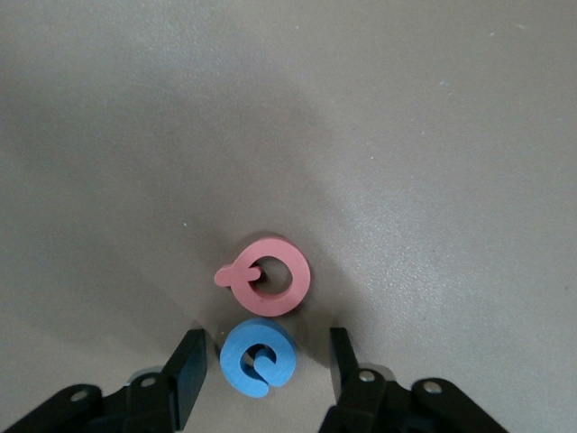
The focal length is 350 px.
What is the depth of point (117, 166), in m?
0.144
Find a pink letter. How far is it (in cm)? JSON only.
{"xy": [268, 277], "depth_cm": 15.0}
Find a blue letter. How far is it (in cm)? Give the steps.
Pixel: (260, 358)
Edge pixels: (227, 380), (287, 335)
Size in the image = sqrt((287 - 227)^2 + (380 - 335)^2) = 75 px
Actual size: about 3.2 cm
Distance from the camera = focal length * actual size / size in the image = 350 * 3.2 / 75 = 14.9 cm
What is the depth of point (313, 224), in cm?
14.8
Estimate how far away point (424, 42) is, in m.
0.141
